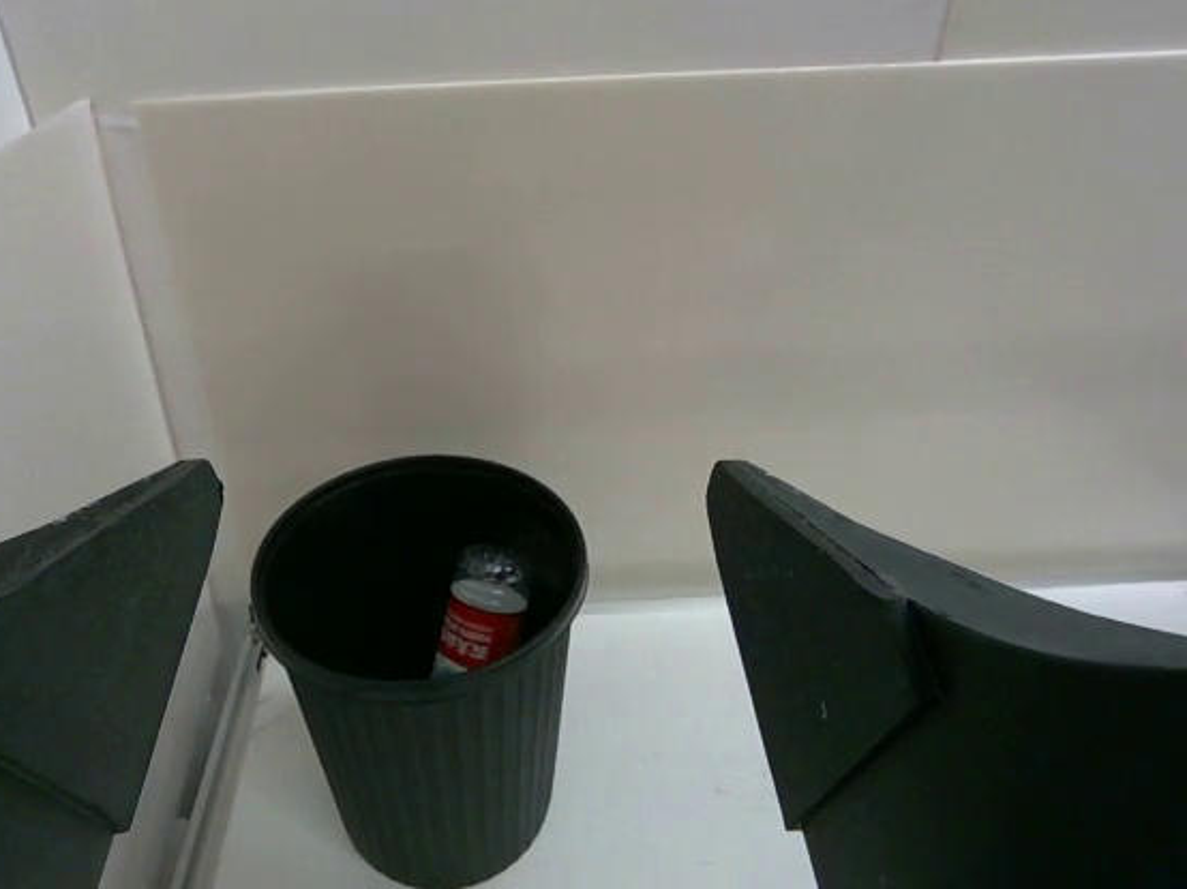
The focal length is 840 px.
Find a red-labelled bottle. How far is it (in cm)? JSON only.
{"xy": [489, 594], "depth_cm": 66.2}
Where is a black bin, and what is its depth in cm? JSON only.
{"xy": [438, 765], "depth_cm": 55.0}
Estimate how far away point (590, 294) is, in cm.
75.3
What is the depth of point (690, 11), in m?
0.643
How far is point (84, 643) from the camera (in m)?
0.098
